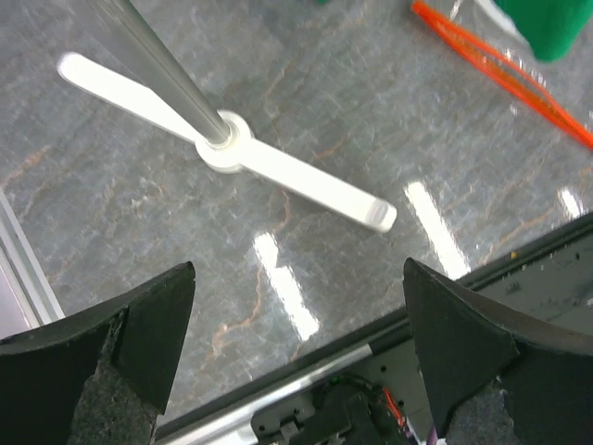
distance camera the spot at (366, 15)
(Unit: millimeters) Approximately 383 mm
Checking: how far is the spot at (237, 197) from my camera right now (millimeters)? Approximately 386 mm
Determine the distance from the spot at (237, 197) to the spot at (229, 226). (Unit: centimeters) Approximately 3.2 cm
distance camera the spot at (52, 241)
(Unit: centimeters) Approximately 39.2 cm
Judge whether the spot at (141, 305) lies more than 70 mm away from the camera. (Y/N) Y
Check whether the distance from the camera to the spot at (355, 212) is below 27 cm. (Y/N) N
